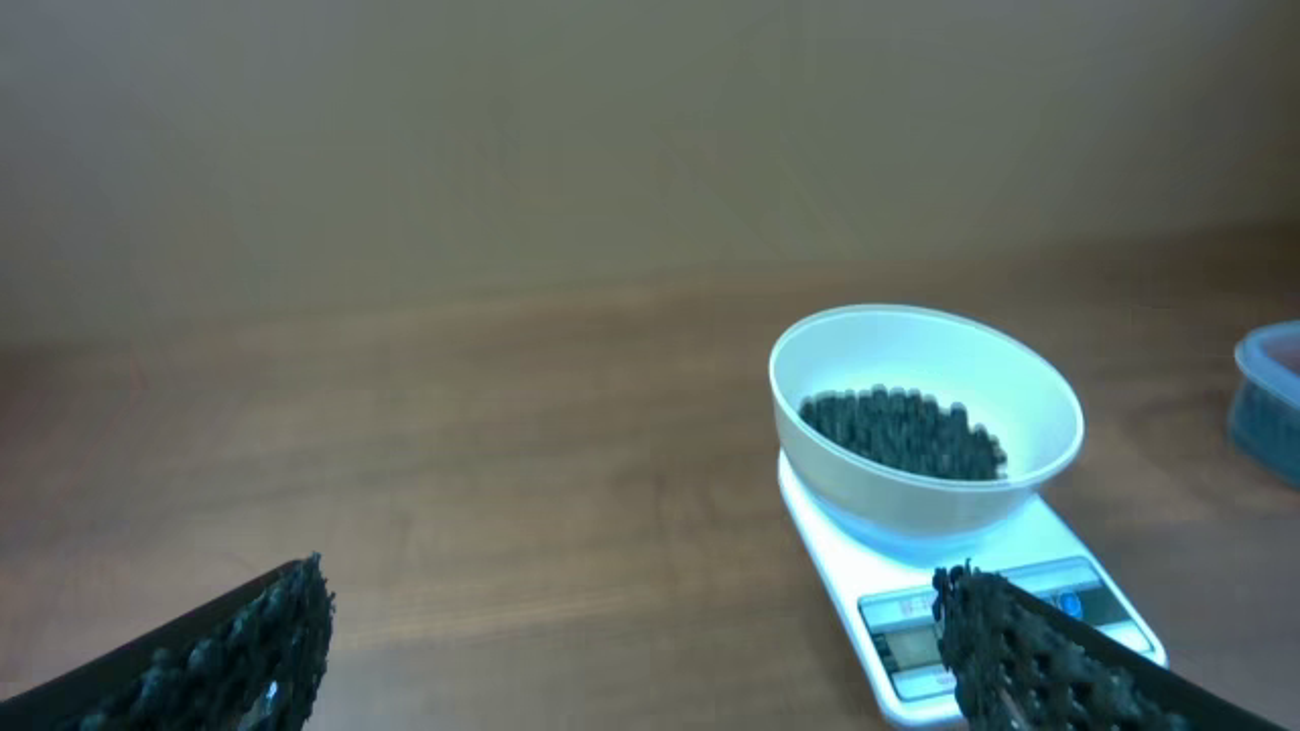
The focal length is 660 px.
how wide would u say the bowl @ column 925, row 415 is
For the bowl @ column 925, row 415, the width is 6.3 inches.

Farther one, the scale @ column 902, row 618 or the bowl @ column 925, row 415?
Seen from the camera, of the scale @ column 902, row 618 and the bowl @ column 925, row 415 the further one is the bowl.

